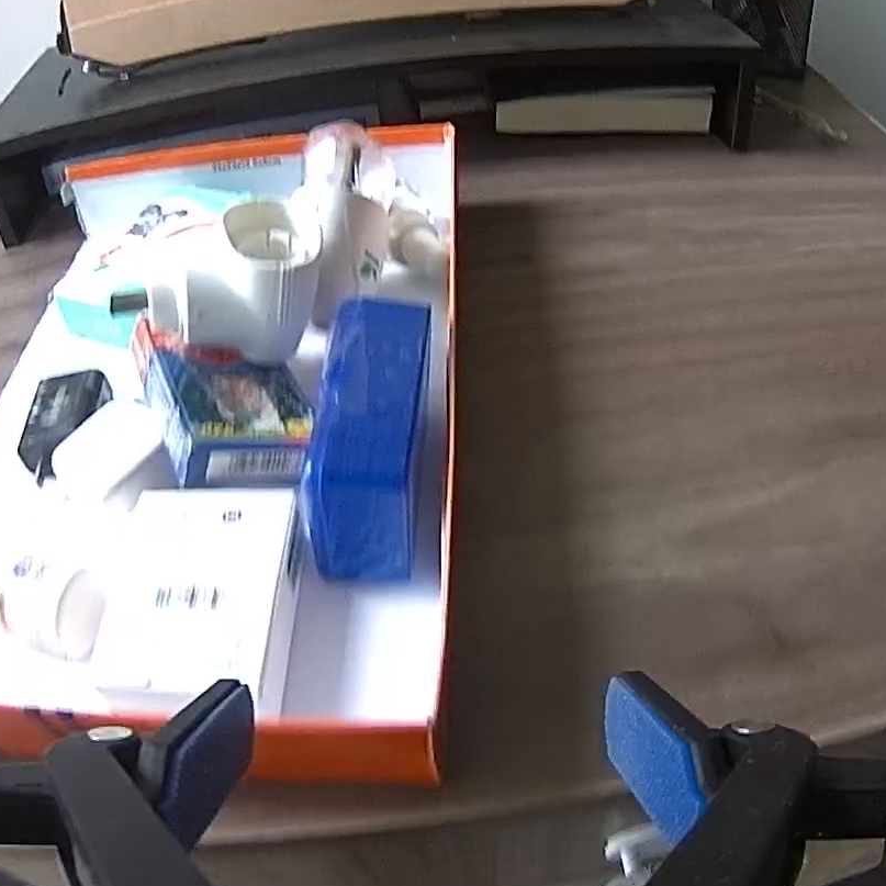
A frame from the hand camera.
**Question:** Need depth of the blue case from the camera. Round it.
**Answer:** approximately 25 centimeters

**Question:** Please check if the blue case's width goes beyond 2 centimeters. Write 1 for yes and 0 for no.
**Answer:** 1

**Question:** What is the longest measurement of the blue case? Round it.
**Answer:** approximately 10 centimeters

